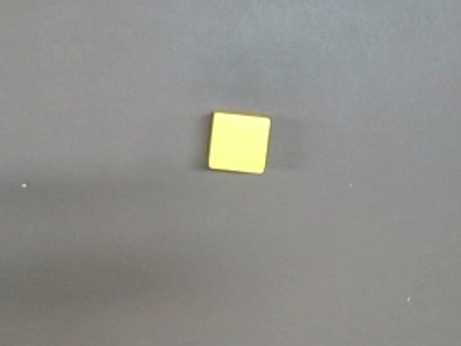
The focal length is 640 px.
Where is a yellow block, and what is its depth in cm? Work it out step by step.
Pixel: (237, 141)
Edge pixels: (210, 140), (268, 146)
Size in pixels = √((268 - 210)² + (146 - 140)²) = 58 px
Actual size ≈ 5.2 cm
Depth = focal length · actual size / size in pixels = 640 · 5.2 / 58 = 57.4 cm
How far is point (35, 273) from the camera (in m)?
0.637
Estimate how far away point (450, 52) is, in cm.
59.4
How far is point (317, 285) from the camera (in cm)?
63.1
